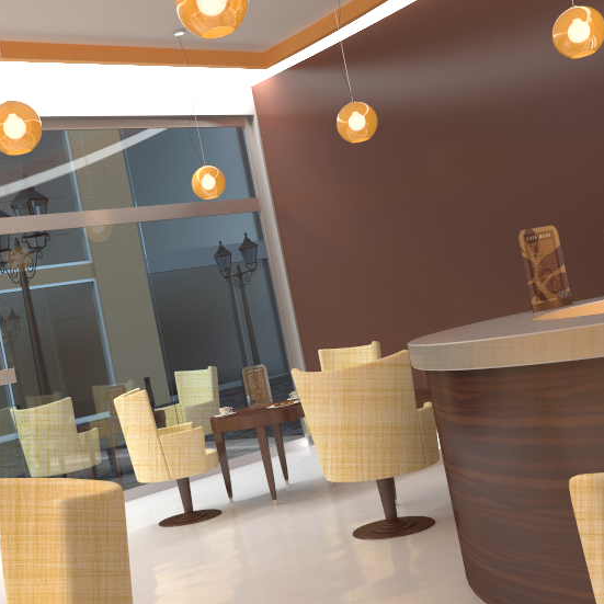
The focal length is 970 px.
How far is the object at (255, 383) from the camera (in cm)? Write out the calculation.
Edge pixels: (253, 365), (261, 404)
Actual size: about 30.7 cm
Size in the image = sqrt((261 - 253)^2 + (404 - 365)^2) = 40 px
Distance = focal length * actual size / size in the image = 970 * 30.7 / 40 = 744.5 cm
